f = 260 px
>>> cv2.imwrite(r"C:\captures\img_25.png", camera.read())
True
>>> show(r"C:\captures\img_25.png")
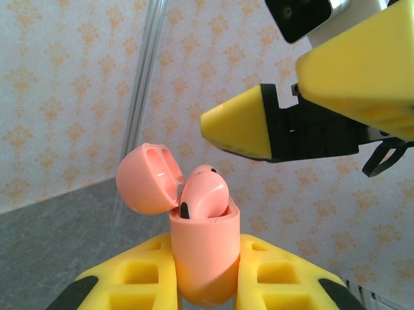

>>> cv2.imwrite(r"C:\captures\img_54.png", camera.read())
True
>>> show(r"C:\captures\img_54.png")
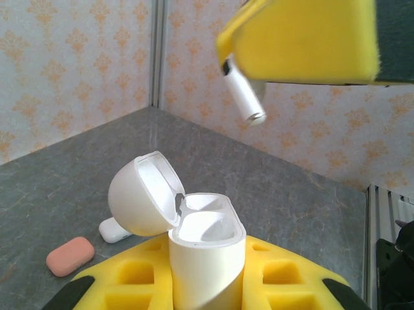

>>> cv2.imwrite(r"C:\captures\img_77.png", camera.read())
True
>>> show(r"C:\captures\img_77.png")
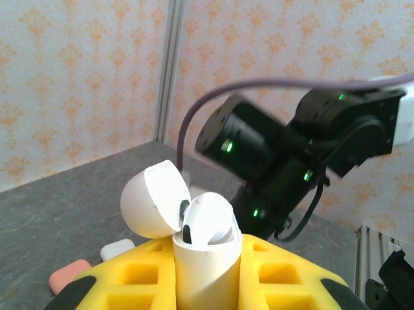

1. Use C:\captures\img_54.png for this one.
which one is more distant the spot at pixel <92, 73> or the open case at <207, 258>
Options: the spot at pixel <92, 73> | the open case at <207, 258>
the spot at pixel <92, 73>
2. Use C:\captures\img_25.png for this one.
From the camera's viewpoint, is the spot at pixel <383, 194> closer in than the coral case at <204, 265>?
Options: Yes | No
No
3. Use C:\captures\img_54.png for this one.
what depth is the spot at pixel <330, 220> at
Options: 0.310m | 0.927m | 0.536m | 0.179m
0.536m
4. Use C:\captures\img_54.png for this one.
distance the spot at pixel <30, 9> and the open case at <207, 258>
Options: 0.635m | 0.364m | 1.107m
0.635m
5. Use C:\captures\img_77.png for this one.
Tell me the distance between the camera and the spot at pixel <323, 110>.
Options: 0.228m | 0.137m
0.228m
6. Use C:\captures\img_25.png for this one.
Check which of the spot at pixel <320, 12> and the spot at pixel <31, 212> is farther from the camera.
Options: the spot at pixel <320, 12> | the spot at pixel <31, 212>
the spot at pixel <31, 212>
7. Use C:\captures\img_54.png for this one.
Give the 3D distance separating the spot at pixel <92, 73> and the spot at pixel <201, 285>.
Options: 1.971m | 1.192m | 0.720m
0.720m
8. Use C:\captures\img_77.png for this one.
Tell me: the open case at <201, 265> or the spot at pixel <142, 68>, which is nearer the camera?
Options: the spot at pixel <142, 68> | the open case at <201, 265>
the open case at <201, 265>
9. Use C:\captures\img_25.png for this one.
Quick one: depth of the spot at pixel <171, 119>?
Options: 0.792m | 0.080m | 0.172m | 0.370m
0.792m
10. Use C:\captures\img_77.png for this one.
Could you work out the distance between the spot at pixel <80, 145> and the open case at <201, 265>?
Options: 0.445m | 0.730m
0.730m
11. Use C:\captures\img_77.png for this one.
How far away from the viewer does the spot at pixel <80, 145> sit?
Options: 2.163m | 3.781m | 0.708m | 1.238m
0.708m
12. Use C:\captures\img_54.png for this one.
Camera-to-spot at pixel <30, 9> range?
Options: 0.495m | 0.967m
0.495m
